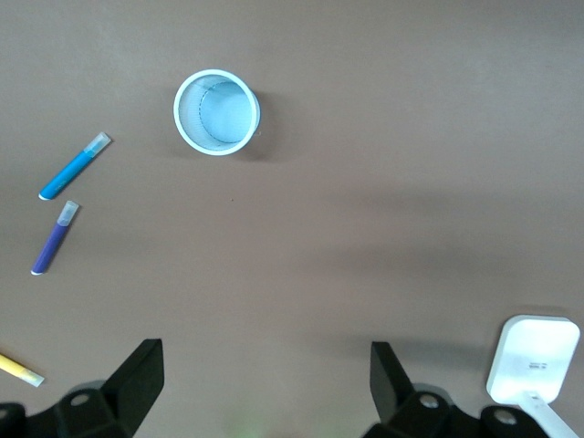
### Calculate the tool-frame translation, excluding approach, that aligns the gripper with the blue marker located at 102,140. Reply in plain English.
24.7 cm left and 13.1 cm up, then it's aligned.

### Calculate the tool-frame translation, excluding approach, that aligns the gripper with the blue cup located at 215,105. Reply in plain English.
9.0 cm left and 17.6 cm up, then it's aligned.

### How far should I advance the hand so its fingertips are level with the blue marker located at 102,140? Reply in plain English.
33.4 cm from the fingertips.

### What's the forward offset of the blue cup located at 215,105 from the fingertips along the tool axis? Reply in plain English.
32.7 cm.

